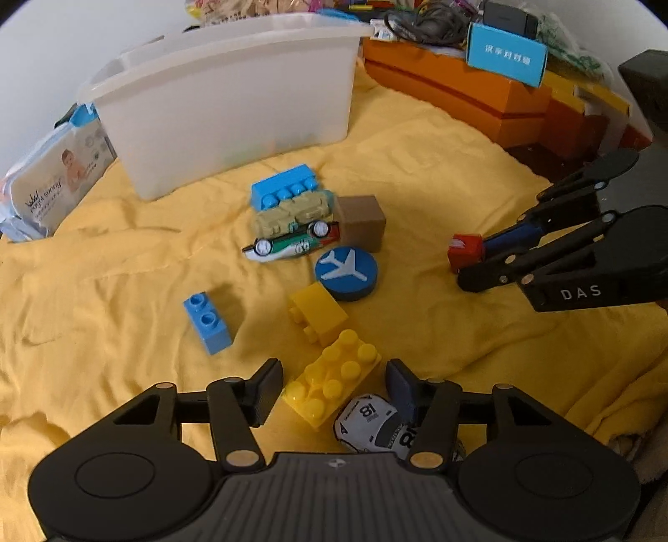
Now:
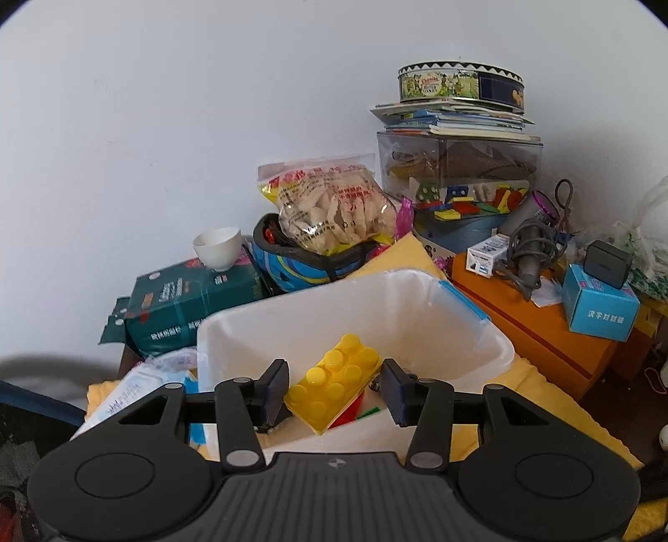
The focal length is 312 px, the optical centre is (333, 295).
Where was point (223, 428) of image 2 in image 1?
on the gripper
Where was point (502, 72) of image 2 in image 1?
out of view
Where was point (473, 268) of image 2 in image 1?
[376, 36]
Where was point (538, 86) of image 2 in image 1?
out of view
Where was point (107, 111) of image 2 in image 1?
out of view
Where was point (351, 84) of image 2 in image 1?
out of view
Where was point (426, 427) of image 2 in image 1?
on the gripper
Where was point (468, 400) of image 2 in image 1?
on the gripper
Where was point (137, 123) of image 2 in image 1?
out of view
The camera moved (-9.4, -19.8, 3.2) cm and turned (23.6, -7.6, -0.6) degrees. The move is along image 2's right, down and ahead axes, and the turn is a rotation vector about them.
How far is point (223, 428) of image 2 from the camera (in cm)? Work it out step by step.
In image 1: it moves with the camera, so can't triangulate
Estimated depth ≈ 7.1 cm
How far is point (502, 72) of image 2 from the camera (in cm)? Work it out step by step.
In image 1: out of view, so can't triangulate
Estimated depth ≈ 36.6 cm
